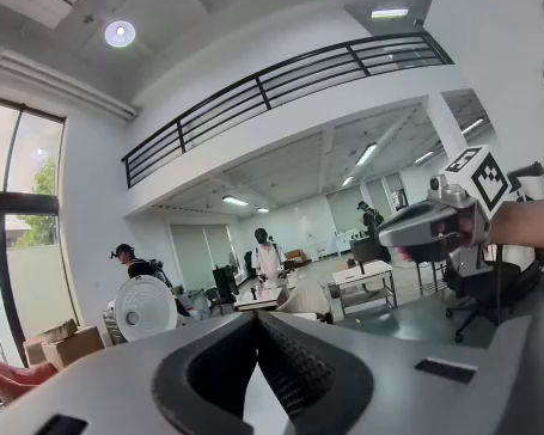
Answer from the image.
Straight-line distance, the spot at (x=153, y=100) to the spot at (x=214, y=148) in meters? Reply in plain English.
It's about 2.4 metres.

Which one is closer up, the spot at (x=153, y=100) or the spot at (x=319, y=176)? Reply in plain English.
The nearer one is the spot at (x=153, y=100).

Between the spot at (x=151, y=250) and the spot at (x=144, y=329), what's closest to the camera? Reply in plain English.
The spot at (x=144, y=329), by the look of it.

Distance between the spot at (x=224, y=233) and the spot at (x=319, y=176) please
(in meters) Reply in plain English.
The distance is about 3.8 metres.

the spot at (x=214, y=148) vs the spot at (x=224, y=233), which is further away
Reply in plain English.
The spot at (x=224, y=233), by depth.

